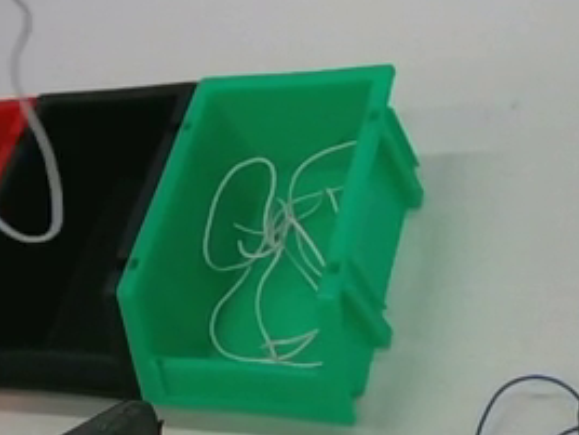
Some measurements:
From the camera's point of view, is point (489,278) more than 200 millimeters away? yes
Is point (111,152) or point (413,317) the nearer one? point (413,317)
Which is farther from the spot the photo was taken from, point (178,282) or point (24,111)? point (24,111)
